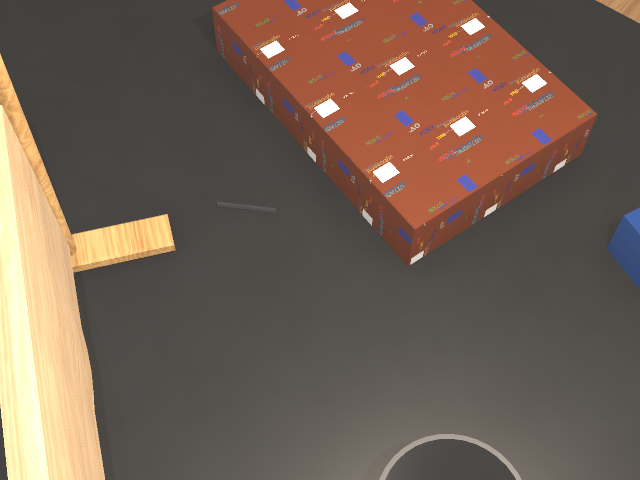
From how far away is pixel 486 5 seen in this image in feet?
2.97

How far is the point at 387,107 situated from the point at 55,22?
1.095 feet

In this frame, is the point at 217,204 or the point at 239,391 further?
the point at 217,204

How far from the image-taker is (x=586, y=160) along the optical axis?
0.81 metres

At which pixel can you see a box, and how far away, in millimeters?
(407, 106), 768 millimeters

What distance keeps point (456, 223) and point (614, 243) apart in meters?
0.12

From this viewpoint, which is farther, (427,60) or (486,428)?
(427,60)

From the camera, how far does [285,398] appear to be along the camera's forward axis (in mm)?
697

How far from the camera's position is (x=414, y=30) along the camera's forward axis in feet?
2.66

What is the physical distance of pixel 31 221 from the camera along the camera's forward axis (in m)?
0.51

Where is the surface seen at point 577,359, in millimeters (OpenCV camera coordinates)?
(192, 89, 716)

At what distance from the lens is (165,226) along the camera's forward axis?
0.76 meters

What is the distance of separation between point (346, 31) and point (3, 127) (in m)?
0.38

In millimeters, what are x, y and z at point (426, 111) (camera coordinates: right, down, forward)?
(85, -102, 766)

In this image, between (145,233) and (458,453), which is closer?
(458,453)

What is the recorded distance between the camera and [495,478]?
573mm

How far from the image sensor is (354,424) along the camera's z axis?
687 mm

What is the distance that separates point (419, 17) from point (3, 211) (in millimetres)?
458
